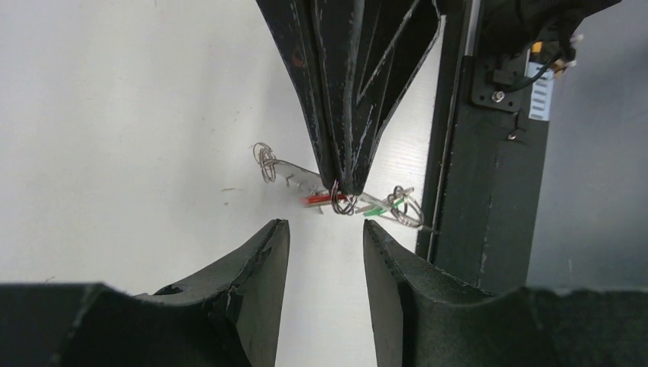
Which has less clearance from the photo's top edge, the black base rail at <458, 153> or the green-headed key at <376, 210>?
The black base rail
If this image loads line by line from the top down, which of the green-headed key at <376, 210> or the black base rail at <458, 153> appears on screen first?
The black base rail
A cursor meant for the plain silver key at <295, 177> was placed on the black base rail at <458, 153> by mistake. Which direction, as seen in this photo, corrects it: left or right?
Left
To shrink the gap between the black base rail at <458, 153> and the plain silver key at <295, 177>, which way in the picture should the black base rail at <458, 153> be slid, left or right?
Left
